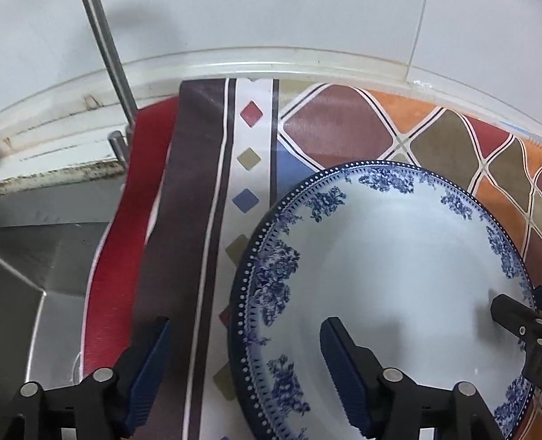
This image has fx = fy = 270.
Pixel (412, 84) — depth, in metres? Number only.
0.206
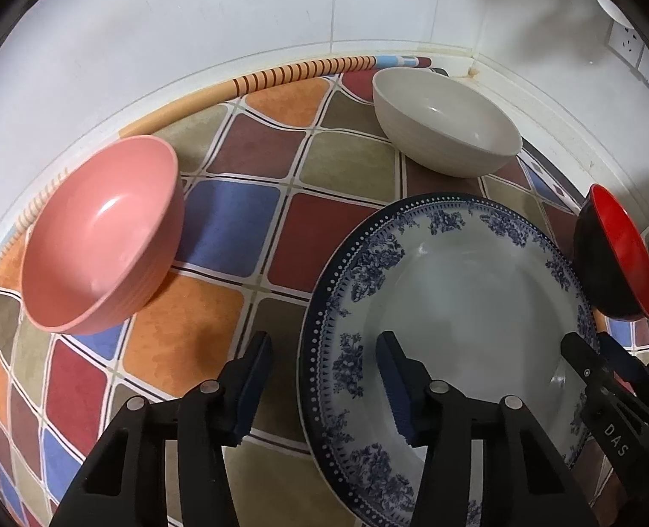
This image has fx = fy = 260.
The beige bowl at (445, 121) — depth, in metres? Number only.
0.192
